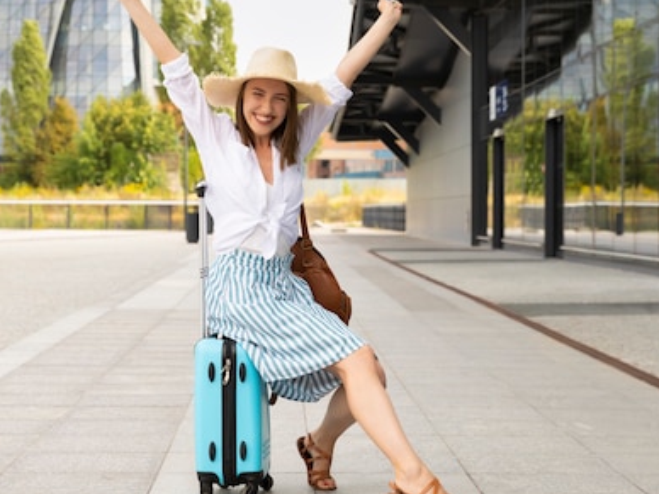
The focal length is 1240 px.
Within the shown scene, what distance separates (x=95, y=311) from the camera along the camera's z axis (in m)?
13.0

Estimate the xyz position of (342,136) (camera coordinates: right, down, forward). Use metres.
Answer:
(0.64, -5.50, 61.86)

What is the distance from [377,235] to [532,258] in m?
27.0

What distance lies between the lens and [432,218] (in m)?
46.9

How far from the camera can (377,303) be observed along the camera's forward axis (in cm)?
1411

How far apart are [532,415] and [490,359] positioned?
94.7 inches

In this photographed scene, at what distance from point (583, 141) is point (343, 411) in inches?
810

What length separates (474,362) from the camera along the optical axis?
28.9 ft

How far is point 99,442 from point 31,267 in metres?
17.4

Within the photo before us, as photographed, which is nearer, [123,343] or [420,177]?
[123,343]

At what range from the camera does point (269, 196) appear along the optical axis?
4.49 meters

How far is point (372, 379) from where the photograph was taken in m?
4.30

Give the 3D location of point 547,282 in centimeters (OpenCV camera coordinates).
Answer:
(316, 52, 1793)

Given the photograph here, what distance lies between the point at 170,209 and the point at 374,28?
5650 cm

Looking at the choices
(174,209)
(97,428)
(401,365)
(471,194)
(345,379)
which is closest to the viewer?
(345,379)

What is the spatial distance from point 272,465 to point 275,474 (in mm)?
178

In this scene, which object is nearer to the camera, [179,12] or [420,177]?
[420,177]

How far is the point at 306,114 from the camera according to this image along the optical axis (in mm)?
4732

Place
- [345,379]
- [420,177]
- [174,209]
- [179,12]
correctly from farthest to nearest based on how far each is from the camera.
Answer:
1. [179,12]
2. [174,209]
3. [420,177]
4. [345,379]

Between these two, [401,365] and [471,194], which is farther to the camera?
[471,194]

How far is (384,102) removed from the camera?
5107 cm

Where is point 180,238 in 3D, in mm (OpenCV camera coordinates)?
(-5570, -322, 46883)

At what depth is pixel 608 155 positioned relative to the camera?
884 inches
